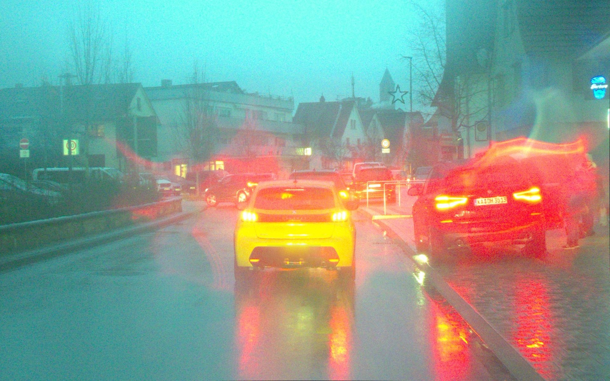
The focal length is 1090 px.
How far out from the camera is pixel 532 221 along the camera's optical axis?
55.8 feet

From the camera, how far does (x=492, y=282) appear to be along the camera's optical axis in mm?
14749

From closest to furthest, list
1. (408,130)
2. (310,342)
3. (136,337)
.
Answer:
(136,337) → (310,342) → (408,130)

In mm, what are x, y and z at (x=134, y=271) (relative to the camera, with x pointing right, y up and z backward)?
(-2539, -1270, -16445)

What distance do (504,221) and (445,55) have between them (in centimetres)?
667

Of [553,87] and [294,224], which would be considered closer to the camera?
[294,224]

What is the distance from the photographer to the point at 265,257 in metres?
14.6

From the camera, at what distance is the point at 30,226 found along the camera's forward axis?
20.1 m

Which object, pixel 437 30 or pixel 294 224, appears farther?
pixel 437 30

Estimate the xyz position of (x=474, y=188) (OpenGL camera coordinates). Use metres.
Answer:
(2.68, -0.02, -17.01)

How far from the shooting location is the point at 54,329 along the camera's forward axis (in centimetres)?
1070

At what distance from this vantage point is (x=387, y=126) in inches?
3044

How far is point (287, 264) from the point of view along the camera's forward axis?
47.6ft

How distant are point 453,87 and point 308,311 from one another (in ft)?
30.6

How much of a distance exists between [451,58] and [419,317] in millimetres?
11938

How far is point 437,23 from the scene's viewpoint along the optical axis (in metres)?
22.4

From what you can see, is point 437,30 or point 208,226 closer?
point 208,226

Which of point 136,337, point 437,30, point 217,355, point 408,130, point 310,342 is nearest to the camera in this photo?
point 217,355

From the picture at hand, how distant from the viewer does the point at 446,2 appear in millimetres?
22629

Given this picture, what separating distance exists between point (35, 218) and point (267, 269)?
844cm

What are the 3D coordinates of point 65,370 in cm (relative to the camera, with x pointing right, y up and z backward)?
(-181, -139, -829)

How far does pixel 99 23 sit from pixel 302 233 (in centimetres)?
1758

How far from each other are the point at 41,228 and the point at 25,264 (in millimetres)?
3588
